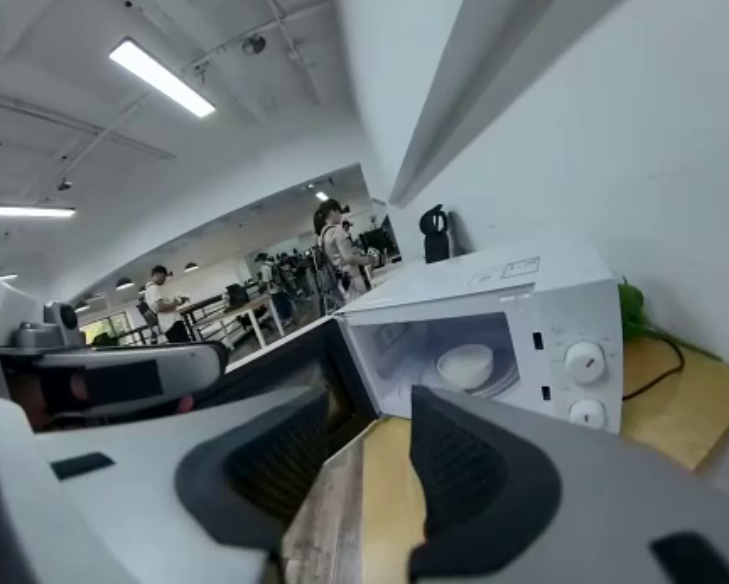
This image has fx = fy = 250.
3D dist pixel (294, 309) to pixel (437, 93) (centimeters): 445
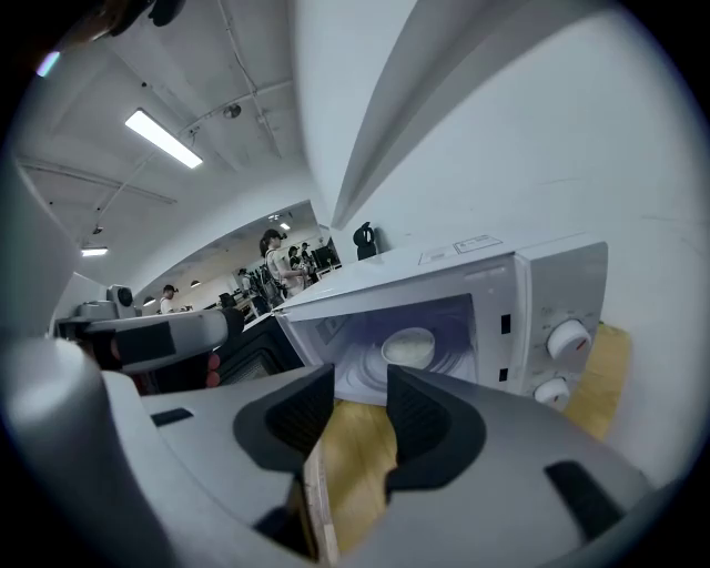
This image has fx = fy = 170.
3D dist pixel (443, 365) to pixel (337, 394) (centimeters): 23
